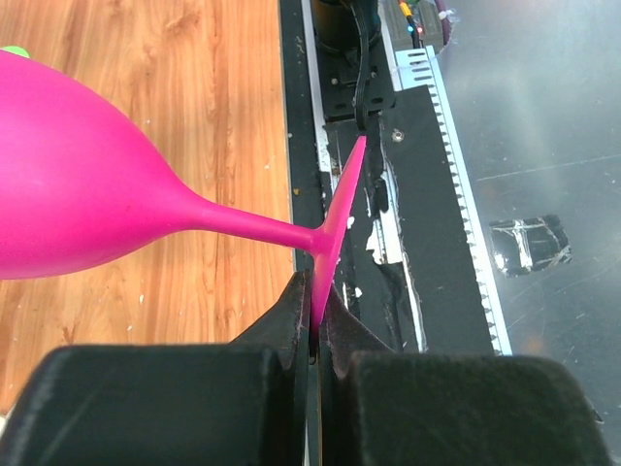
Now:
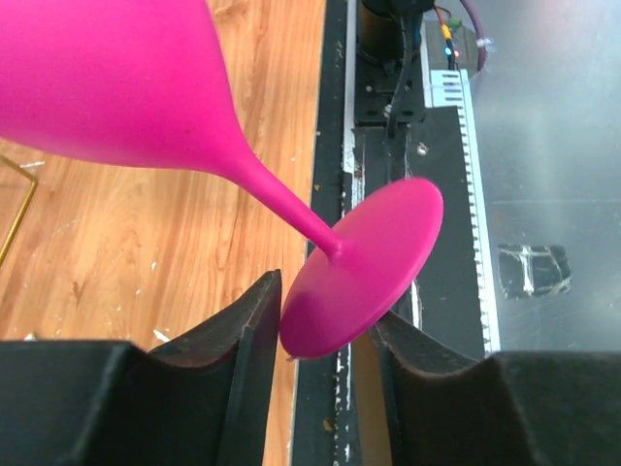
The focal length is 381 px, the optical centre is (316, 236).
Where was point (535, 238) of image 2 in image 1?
[527, 210]
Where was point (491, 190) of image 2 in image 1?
[474, 167]
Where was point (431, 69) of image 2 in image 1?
[395, 50]
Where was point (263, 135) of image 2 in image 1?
[233, 146]
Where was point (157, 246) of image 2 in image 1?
[142, 277]
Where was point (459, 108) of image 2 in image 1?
[430, 86]
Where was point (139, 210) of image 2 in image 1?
hidden
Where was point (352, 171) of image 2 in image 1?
[329, 169]
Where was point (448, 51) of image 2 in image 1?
[411, 29]
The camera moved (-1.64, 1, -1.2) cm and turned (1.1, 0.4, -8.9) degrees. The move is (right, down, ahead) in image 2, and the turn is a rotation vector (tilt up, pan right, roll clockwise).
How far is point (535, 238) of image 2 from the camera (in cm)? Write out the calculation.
In image 1: (527, 210)
Lens distortion: small
Corrected for the turn = (527, 210) rotated by (-1.1, -0.4, 8.9) degrees = (524, 250)
Disparity in y = 250 − 238 = 12 px
Pixels from centre = 250 − 236 = 14 px
Depth = (focal length × move down − pixels from centre × move ahead) / disparity = (381 × 1 − 14 × (-1.2)) / 12 = (381 − (-16.8)) / 12 = 397.8 / 12 = 33.1 cm
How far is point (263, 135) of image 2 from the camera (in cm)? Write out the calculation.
In image 1: (233, 146)
Lens distortion: small
Corrected for the turn = (233, 146) rotated by (-1.1, -0.4, 8.9) degrees = (245, 142)
Disparity in x = 245 − 263 = -18 px
Pixels from centre = 245 − 316 = -71 px
Depth = (focal length × move right − pixels from centre × move ahead) / disparity = (381 × (-1.64) − (-71) × (-1.2)) / (-18) = (-624.84 − 85.2) / (-18) = -710.04 / (-18) = 39.4 cm
